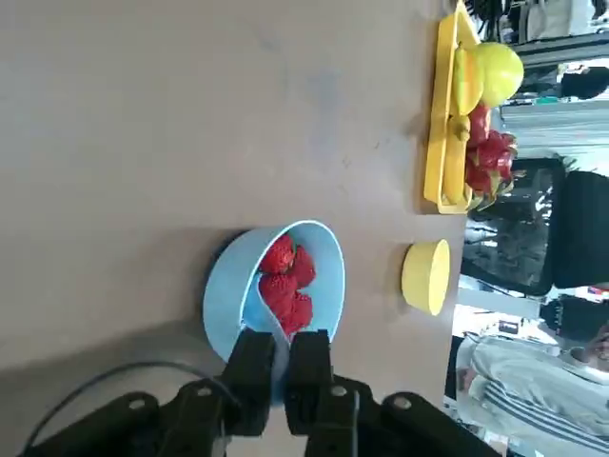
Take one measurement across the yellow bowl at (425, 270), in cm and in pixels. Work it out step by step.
Real size ≈ 9.8 cm
Opposite edges: (421, 309), (429, 243)
Apparent size = sqrt((429 - 421)^2 + (309 - 243)^2) = 66 px
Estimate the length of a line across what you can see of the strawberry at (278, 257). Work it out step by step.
Real size ≈ 2.6 cm
Opposite edges: (266, 272), (291, 243)
Apparent size = sqrt((291 - 266)^2 + (272 - 243)^2) = 38 px
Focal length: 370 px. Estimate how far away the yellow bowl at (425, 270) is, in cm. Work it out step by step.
Distance = focal length * real size / apparent size = 370 * 9.8 / 66 = 54.9 cm
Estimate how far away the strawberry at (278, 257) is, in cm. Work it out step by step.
Distance = focal length * real size / apparent size = 370 * 2.6 / 38 = 25.3 cm
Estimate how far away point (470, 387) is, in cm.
133.5
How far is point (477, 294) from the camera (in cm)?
239.2
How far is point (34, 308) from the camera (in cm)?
16.1
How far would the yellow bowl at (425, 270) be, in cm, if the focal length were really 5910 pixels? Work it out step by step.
Distance = focal length * real size / apparent size = 5910 * 9.8 / 66 = 877.5 cm
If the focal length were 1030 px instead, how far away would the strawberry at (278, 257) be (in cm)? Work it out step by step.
Distance = focal length * real size / apparent size = 1030 * 2.6 / 38 = 70.5 cm
